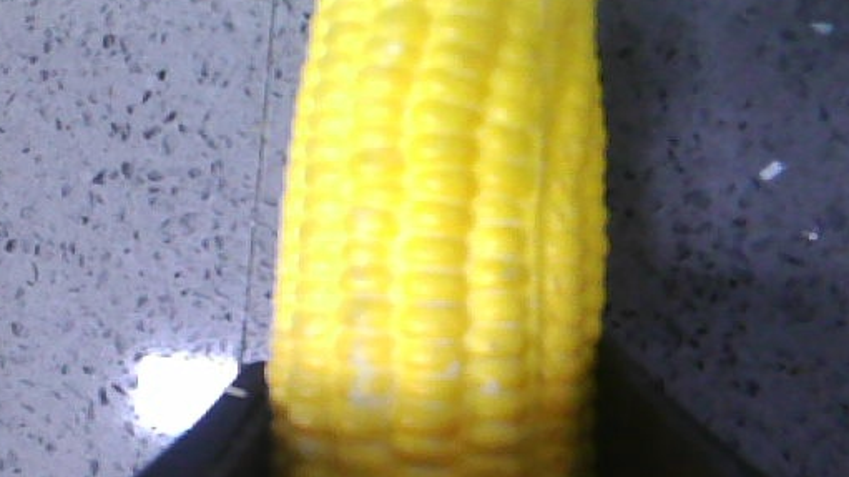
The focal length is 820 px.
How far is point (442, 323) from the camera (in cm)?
9.4
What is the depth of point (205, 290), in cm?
15.0
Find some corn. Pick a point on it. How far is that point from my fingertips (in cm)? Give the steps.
Where the fingertips would meet: pixel (442, 419), depth: about 11.7 cm
Corn: pixel (439, 280), depth: about 9.5 cm
Ahead = object depth - fingertip depth = 9.5 - 11.7 = -2.2 cm
Right of the fingertips: about -0.1 cm
Down from the fingertips: about -2.2 cm
Total distance = sqrt(ahead^2 + right^2 + down^2) = sqrt((-2.2)^2 + (-0.1)^2 + (-2.2)^2) = 3.1 cm
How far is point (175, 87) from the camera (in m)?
0.153
